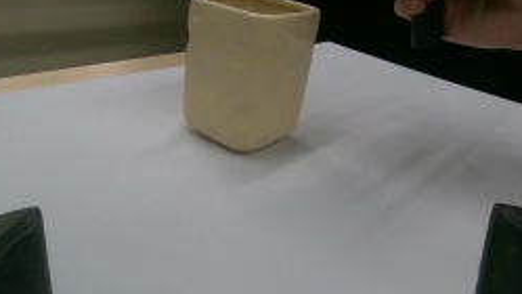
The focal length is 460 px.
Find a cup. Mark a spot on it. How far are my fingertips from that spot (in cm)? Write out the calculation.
Where the fingertips would meet: pixel (257, 224), depth ≈ 11.4 cm
Cup: pixel (252, 30), depth ≈ 31.6 cm
Ahead = object depth - fingertip depth = 31.6 - 11.4 = 20.2 cm
Right of the fingertips ≈ 1.4 cm
Down from the fingertips ≈ -12.1 cm
Straight-line distance = √(ahead² + right² + down²) = √(20.2² + 1.4² + (-12.1)²) = 23.6 cm
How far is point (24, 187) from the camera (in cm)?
30.0
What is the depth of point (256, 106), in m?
0.35
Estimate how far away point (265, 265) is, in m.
0.26
